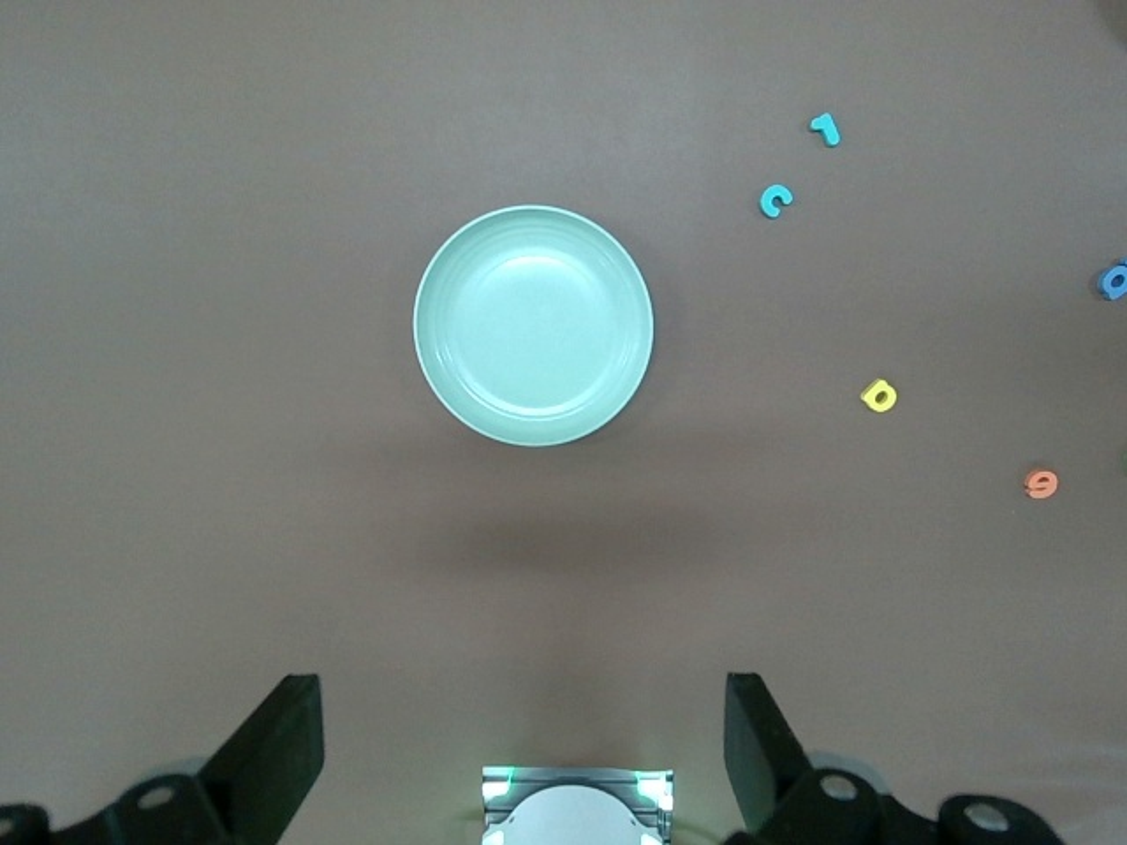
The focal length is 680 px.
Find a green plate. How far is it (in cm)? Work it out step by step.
Position in the image: (534, 315)
Edge pixels: (533, 206), (533, 446)
Apparent span = 446 - 206 = 240 px
Physical span ~ 19.6 cm
Depth = focal length * physical span / apparent span = 680 * 19.6 / 240 = 55.5 cm
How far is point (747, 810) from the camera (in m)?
0.131
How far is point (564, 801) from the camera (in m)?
0.674
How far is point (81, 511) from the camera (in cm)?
63.4
